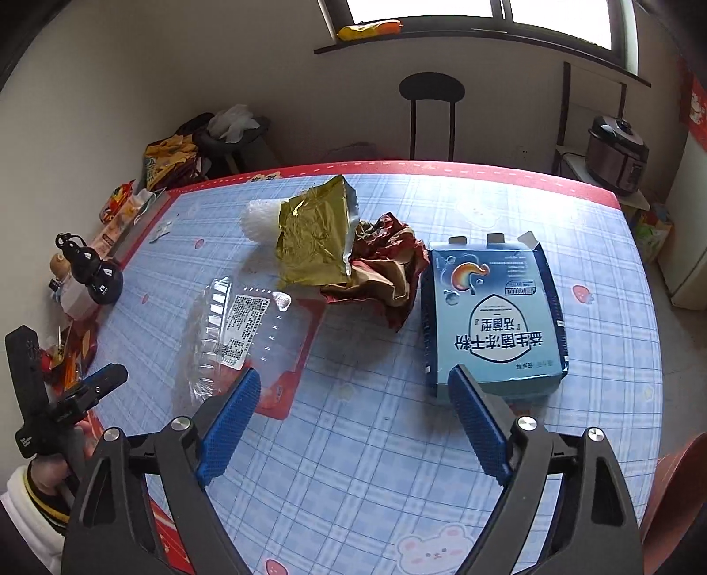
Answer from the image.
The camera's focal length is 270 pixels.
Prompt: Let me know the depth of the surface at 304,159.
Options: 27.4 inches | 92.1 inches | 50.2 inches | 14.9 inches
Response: 50.2 inches

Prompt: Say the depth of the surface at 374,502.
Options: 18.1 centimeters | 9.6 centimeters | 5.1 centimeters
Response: 18.1 centimeters

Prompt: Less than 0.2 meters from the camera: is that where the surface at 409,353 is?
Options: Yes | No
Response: No

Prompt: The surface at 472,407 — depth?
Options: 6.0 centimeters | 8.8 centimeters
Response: 8.8 centimeters

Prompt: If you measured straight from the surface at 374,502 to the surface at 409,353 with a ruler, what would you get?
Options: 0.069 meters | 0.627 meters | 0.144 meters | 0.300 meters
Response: 0.144 meters

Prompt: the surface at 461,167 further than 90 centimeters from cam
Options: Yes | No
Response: No

